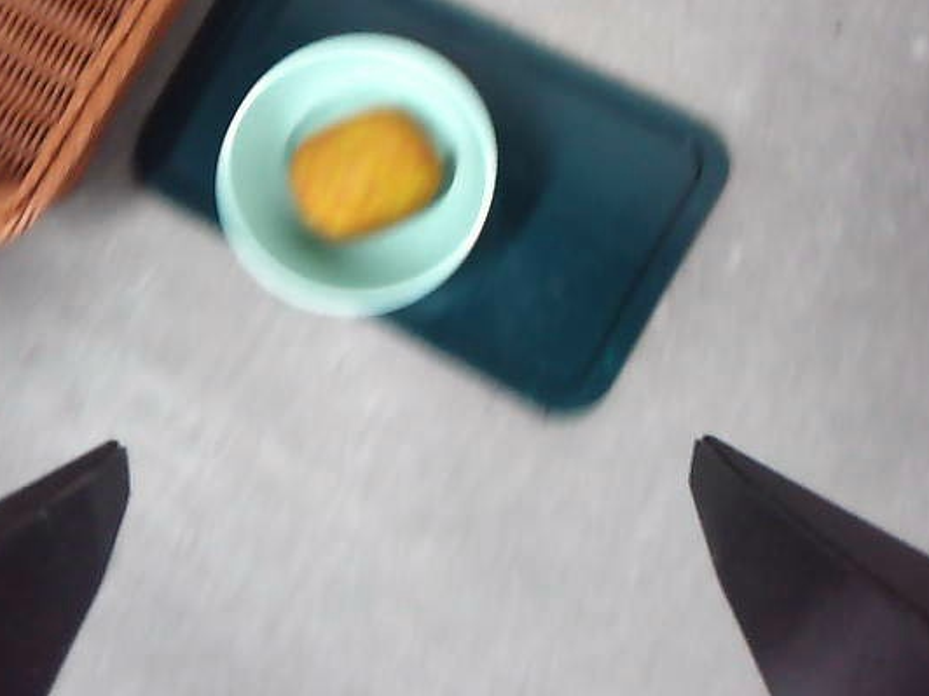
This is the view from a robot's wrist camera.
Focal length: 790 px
> Which vertical direction in the image takes the gripper toward the mint-teal bowl at (336, 77), down or up?
up
> Would you say the mint-teal bowl at (336, 77) sits to the left of the gripper? Reply YES or NO.
YES
> Determine whether a 10 cm forward translation of the gripper leaves the fingertips short of the point level with the mint-teal bowl at (336, 77). Reply YES or NO.
YES
